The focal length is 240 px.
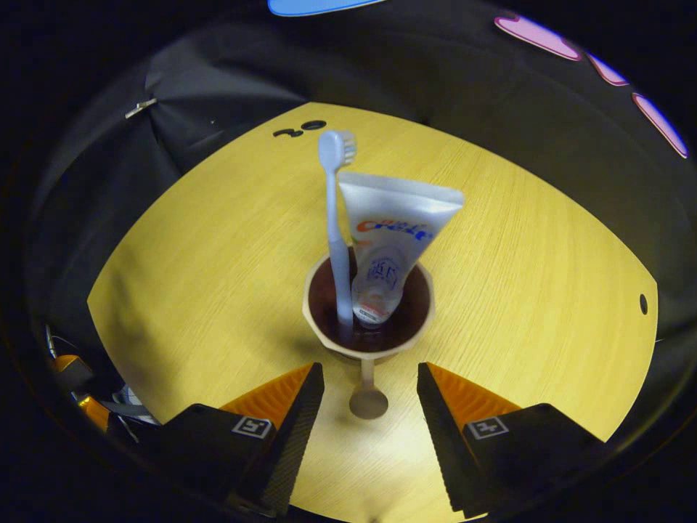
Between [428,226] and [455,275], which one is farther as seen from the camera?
[455,275]

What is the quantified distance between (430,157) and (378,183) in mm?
318

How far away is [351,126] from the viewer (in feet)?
1.28

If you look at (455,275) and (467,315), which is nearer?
(467,315)

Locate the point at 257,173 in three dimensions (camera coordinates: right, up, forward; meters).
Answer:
(-0.156, 0.166, 0.349)

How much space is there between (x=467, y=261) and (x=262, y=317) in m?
0.24

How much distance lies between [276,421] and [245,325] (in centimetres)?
18.3

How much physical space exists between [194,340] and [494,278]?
37.4 centimetres

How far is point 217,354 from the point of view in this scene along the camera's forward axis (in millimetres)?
221

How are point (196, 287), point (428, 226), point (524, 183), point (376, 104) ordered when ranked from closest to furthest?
point (428, 226) < point (196, 287) < point (524, 183) < point (376, 104)

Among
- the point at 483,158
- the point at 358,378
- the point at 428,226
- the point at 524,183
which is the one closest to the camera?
the point at 428,226

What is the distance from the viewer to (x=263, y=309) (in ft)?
0.79

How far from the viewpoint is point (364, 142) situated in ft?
1.19

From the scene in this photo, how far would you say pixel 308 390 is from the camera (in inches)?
4.20

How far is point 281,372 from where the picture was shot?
207mm

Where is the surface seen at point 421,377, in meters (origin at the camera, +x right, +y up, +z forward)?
(0.044, -0.081, 0.123)

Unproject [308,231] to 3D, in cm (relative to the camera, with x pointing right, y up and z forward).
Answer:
(-4.9, 4.2, 28.3)

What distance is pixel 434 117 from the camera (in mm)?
341

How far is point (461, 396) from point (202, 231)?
37.7 centimetres

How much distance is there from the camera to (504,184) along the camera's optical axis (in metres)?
0.30

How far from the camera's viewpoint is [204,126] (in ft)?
1.50

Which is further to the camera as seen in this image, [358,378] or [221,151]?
[221,151]

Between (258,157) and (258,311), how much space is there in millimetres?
317
